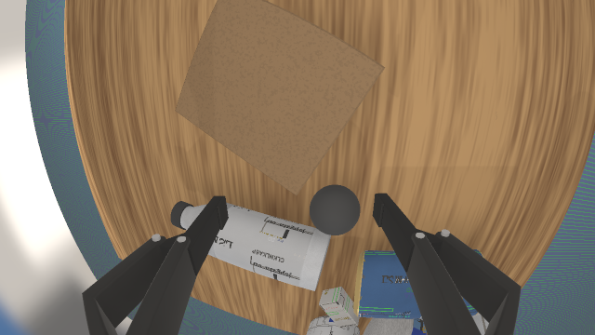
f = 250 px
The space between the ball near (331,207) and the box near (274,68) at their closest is 3 centimetres.
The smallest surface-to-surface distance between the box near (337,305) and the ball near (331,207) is 10 centimetres.
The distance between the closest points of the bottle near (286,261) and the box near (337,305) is 4 centimetres.
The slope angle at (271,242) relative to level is 53°.
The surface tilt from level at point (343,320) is 0°.
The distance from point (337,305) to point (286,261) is 11 centimetres.
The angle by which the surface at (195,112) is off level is 0°.
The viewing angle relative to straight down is 29°.
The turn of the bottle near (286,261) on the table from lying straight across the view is 6°.
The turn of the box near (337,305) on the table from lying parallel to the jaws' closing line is 58°.
